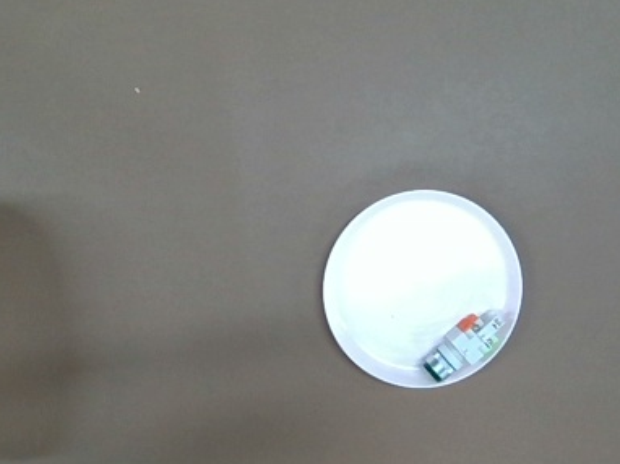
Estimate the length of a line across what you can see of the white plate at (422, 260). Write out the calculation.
Actual size ~ 18.6 cm
Edges: (323, 288), (521, 288)
Apparent size = 521 - 323 = 198 px
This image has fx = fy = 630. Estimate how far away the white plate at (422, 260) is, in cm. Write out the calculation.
Depth = focal length * actual size / apparent size = 630 * 18.6 / 198 = 59.2 cm
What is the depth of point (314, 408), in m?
0.62
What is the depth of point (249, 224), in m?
0.59
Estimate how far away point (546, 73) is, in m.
0.57
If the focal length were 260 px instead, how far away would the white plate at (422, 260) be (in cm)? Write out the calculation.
Depth = focal length * actual size / apparent size = 260 * 18.6 / 198 = 24.4 cm
